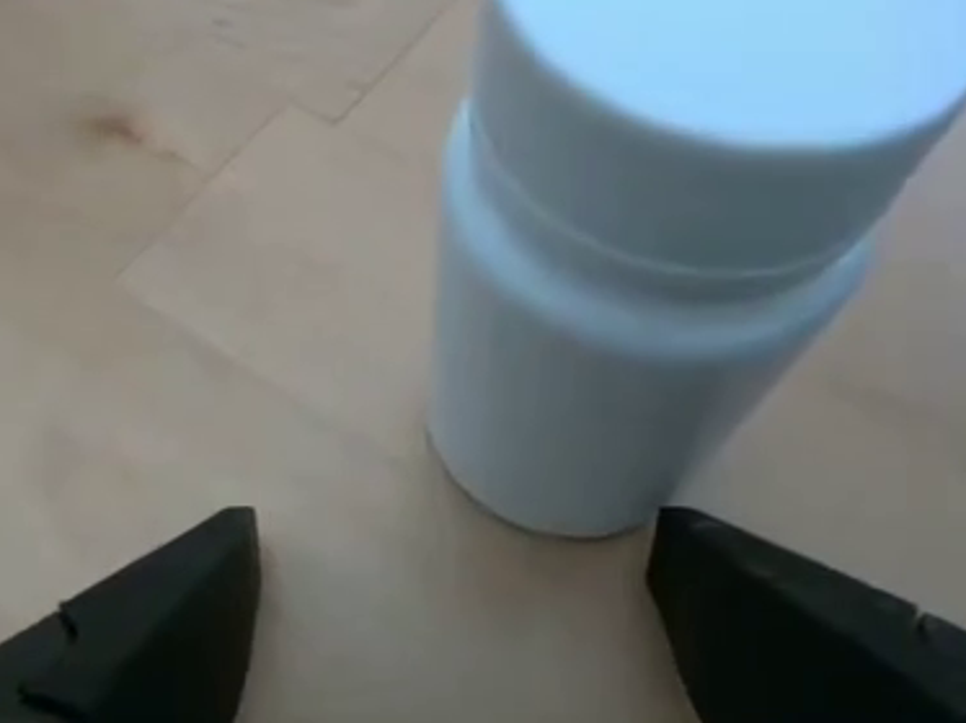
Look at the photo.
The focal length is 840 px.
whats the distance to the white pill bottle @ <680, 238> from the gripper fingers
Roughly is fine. 0.06 m
